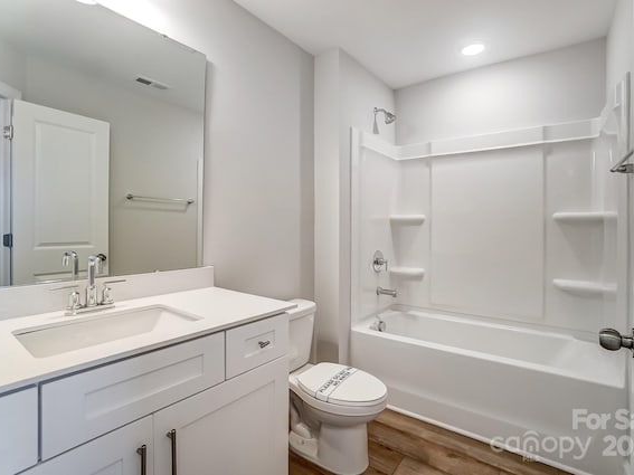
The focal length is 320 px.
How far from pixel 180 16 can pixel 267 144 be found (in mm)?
769

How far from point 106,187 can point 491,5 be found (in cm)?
224

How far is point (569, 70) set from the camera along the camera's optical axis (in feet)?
7.15

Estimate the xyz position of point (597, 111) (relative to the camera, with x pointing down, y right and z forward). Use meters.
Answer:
(-0.87, 1.93, 2.09)

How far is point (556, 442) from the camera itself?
1630 millimetres

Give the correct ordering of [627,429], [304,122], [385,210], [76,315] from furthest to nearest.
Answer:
[385,210]
[304,122]
[627,429]
[76,315]

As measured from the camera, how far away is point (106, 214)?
54.4 inches

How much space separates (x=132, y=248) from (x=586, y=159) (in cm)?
282

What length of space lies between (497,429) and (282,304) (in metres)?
1.50

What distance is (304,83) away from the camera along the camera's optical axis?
2316 millimetres

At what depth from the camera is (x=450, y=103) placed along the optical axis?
267cm

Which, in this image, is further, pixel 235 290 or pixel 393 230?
pixel 393 230

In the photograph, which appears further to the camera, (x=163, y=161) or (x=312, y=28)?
(x=312, y=28)

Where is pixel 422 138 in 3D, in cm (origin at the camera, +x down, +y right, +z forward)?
(-91, 96, 284)

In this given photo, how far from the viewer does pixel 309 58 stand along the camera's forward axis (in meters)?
2.35

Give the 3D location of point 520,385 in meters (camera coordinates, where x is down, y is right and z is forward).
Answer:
(0.82, 1.14, 1.71)

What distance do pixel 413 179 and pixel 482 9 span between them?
132 cm

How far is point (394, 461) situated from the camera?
5.51 feet

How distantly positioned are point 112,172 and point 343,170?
4.62ft

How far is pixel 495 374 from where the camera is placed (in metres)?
1.78

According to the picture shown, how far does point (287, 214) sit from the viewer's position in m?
2.21

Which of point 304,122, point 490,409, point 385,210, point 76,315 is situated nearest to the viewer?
point 76,315
